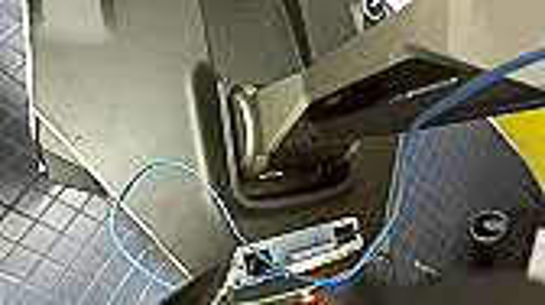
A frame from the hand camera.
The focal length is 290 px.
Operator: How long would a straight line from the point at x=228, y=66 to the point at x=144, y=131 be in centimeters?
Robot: 19 centimetres.
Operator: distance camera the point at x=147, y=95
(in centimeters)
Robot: 39 centimetres.
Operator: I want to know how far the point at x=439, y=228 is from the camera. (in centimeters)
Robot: 107 centimetres.
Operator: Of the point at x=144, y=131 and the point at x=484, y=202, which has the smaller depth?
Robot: The point at x=144, y=131.
